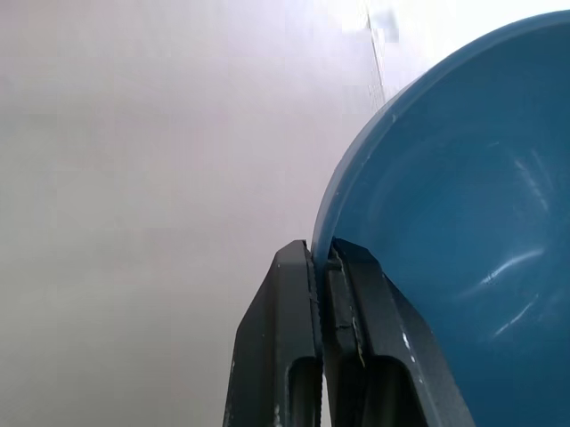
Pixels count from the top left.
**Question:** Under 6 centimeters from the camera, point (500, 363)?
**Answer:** Nope

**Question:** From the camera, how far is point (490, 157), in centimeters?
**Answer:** About 11.8 centimeters from the camera.

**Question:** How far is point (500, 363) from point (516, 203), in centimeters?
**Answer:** About 6.5 centimeters, straight-line.

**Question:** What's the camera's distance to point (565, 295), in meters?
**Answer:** The depth is 0.132 meters.

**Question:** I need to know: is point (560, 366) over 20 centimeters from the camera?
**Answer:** Nope

